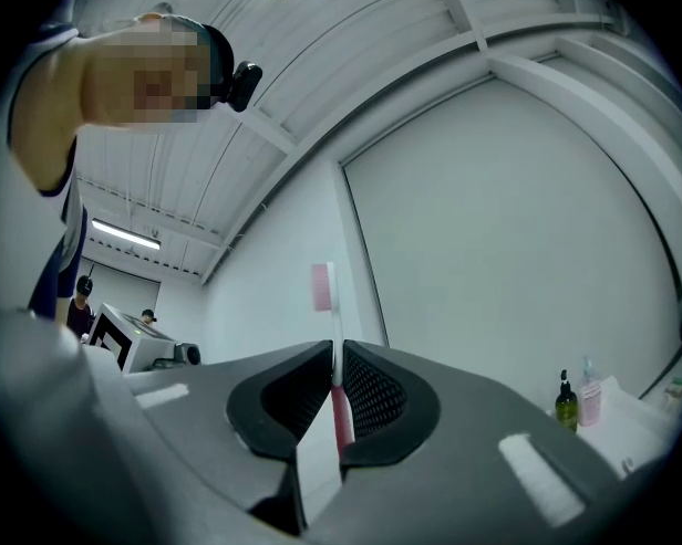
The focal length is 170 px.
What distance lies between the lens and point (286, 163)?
131.5 cm

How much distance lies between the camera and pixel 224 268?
2.460 metres

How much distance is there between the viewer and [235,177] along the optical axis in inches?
58.86

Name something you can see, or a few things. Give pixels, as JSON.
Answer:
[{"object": "pink toothbrush", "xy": [321, 286]}]

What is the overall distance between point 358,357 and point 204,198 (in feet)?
8.170

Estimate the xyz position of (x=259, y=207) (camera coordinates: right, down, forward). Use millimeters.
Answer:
(-998, -791, 1841)

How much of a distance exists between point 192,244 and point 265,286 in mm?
2398

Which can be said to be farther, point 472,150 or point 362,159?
point 362,159

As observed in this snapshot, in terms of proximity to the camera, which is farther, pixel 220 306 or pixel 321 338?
pixel 220 306

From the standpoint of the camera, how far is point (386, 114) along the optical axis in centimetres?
92.1

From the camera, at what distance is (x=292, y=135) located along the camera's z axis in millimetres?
1231

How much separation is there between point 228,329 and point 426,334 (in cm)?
203.3

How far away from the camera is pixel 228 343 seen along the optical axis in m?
1.639

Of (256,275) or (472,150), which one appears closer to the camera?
(472,150)

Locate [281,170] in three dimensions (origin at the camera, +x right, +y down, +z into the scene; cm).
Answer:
(-56.6, -96.2, 138.0)

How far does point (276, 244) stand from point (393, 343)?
1134 mm

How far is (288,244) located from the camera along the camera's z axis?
1.191 m

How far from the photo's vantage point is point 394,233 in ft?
2.752
